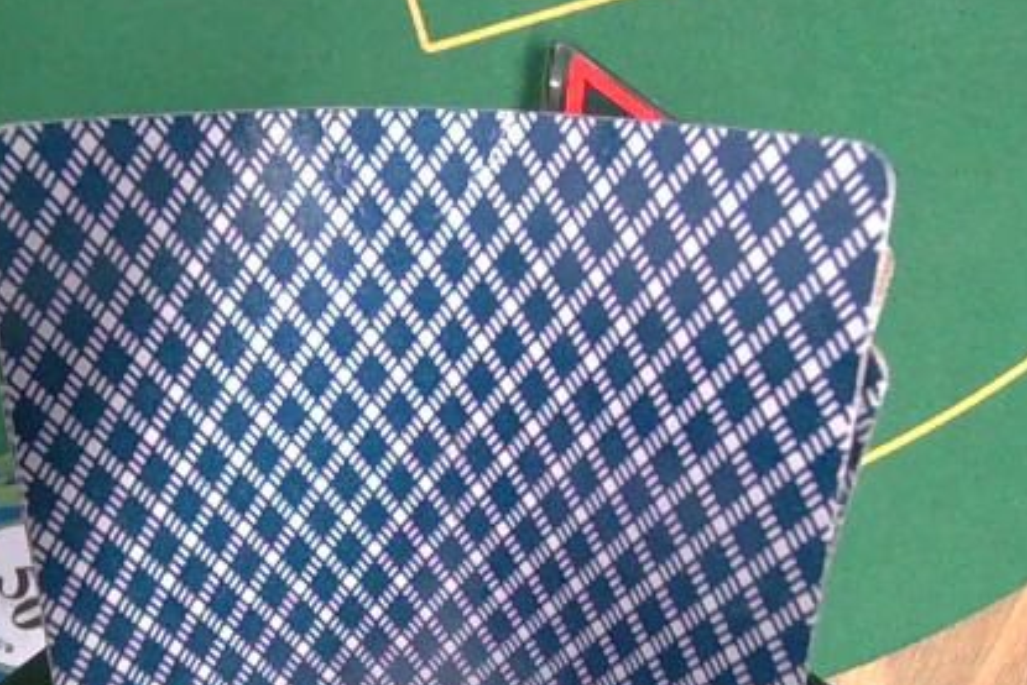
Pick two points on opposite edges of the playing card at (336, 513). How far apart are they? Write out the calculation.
Actual size ≈ 5.5 cm
Edge pixels: (28, 513), (840, 513)
Size in pixels = 840 - 28 = 812 px
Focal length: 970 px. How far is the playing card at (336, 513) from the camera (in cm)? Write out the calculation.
Distance = focal length · actual size / size in pixels = 970 · 5.5 / 812 = 6.6 cm
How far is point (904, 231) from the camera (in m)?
0.18
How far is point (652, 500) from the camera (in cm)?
6.4
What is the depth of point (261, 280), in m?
0.06
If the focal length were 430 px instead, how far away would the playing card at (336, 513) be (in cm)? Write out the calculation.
Distance = focal length · actual size / size in pixels = 430 · 5.5 / 812 = 2.9 cm
